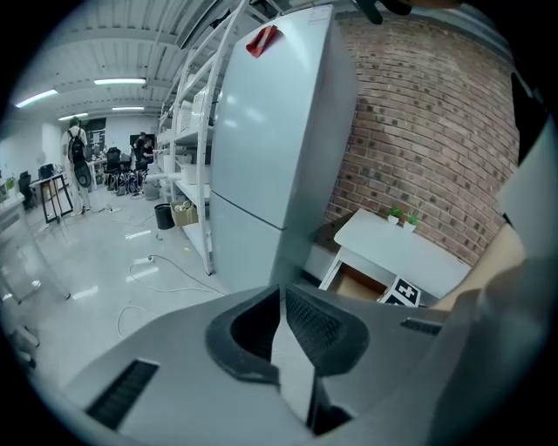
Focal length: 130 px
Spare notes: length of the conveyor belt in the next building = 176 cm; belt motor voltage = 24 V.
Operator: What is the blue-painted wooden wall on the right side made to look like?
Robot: The wall on the right isn't blue-painted wood; it has a reddish-brown brick pattern.
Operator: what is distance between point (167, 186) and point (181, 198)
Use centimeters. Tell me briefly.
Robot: Straight-line distance, point (167, 186) to point (181, 198): 23.8 cm.
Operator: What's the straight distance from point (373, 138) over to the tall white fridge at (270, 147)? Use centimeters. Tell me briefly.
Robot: From point (373, 138) to the tall white fridge at (270, 147) it is 68.8 cm.
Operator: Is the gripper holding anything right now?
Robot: The gripper doesn't appear to be holding anything.
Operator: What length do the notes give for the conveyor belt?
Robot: 176 cm
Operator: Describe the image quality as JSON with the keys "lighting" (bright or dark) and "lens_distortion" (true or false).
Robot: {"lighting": "bright", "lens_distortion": true}
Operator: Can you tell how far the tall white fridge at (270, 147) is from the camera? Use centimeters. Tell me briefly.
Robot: The tall white fridge at (270, 147) lies at roughly 36.0 cm from the camera.
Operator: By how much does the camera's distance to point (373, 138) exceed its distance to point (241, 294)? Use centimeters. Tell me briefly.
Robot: Relative to point (241, 294), point (373, 138) is further back by 51.5 cm.
